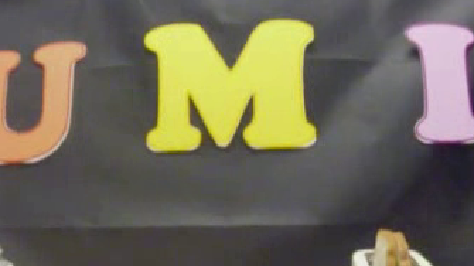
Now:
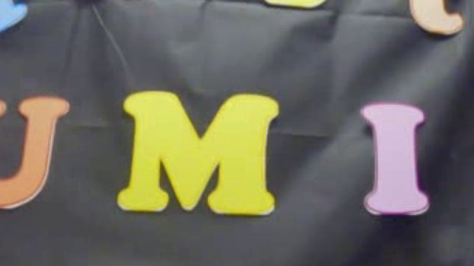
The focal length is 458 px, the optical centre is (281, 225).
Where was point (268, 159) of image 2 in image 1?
[306, 87]
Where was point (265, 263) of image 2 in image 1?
[310, 200]
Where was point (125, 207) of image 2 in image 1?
[155, 148]
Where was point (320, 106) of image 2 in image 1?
[359, 29]
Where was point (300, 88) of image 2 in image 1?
[336, 11]
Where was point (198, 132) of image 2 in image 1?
[228, 63]
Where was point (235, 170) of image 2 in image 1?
[271, 101]
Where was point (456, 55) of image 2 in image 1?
out of view
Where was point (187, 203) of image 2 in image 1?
[221, 139]
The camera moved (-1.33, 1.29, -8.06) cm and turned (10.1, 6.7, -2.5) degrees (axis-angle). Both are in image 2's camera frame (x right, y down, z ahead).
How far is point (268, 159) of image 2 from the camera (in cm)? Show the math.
Same point in image 1: (306, 87)
Lens distortion: too large to triangulate
Estimated depth ≈ 101.8 cm
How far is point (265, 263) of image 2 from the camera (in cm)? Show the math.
Same point in image 1: (310, 200)
Lens distortion: too large to triangulate
Estimated depth ≈ 101.1 cm
